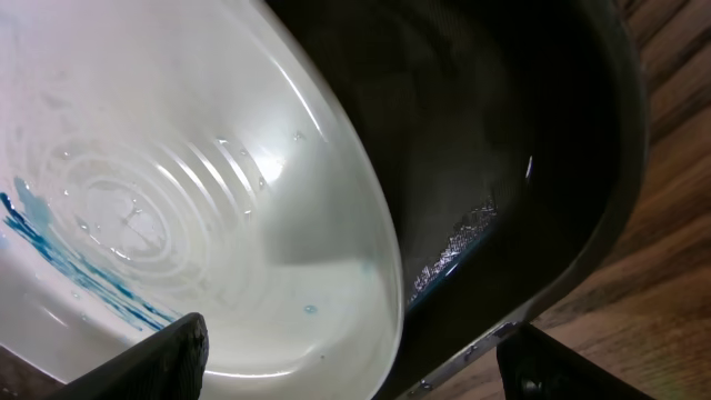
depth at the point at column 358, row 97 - 0.081 metres.
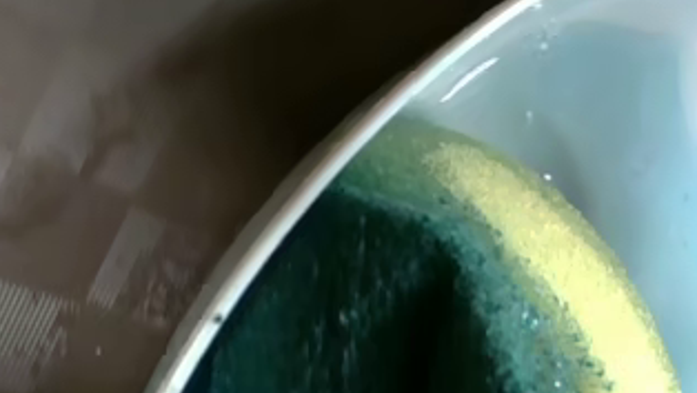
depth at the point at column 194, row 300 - 0.084 metres.
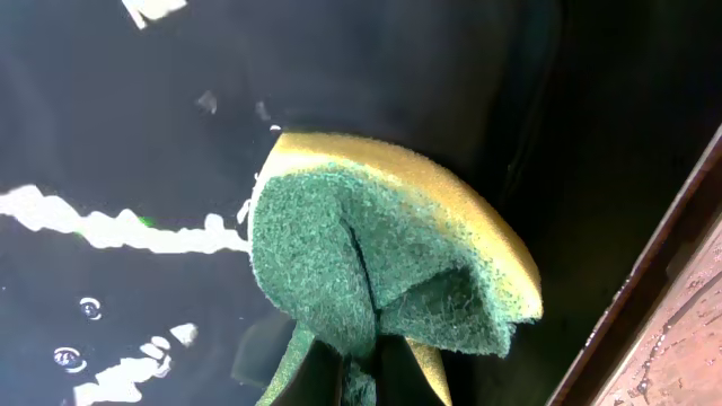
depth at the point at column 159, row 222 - 0.096 metres.
